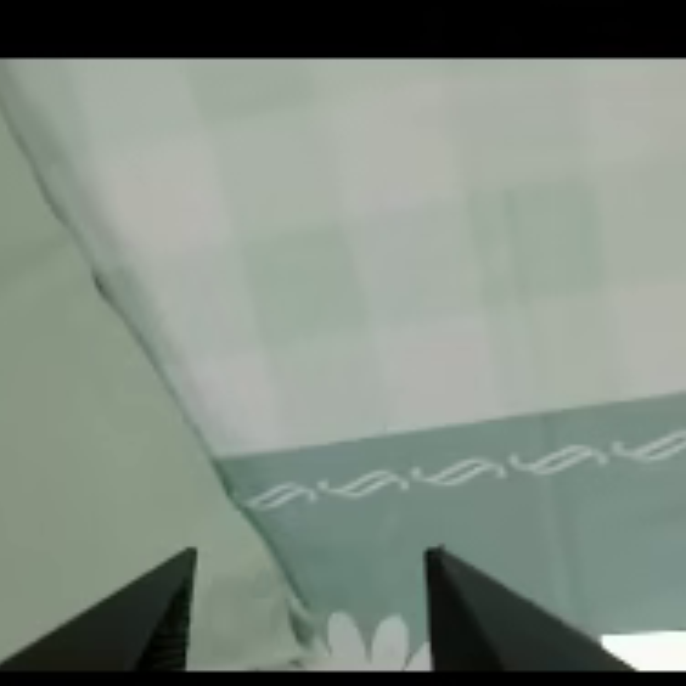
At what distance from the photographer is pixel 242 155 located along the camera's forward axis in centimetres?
31.3

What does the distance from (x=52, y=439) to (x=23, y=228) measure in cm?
8.7

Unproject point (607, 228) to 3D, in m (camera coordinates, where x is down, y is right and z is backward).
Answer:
(-0.041, 0.095, -0.310)

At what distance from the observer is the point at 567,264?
313 mm

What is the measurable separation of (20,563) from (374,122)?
0.786 ft

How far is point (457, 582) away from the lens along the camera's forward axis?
169 mm

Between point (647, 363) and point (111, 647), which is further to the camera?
point (647, 363)

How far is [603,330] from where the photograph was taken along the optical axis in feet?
1.042

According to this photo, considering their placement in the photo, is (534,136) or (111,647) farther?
(534,136)

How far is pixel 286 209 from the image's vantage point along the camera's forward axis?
315mm

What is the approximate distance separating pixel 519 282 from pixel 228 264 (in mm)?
110

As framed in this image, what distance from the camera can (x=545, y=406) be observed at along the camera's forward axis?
32.6 centimetres

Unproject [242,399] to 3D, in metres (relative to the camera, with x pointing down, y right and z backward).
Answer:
(0.023, -0.040, -0.332)

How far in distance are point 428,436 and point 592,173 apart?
113 mm

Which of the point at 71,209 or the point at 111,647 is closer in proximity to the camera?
the point at 111,647

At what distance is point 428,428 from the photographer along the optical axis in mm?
329

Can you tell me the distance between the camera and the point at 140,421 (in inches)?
13.28

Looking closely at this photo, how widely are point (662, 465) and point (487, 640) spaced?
206mm

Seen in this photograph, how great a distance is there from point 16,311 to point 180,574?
0.198 m

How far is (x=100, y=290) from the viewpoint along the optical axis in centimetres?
33.0

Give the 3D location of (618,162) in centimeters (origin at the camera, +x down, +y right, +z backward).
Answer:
(-6.3, 9.6, -30.5)
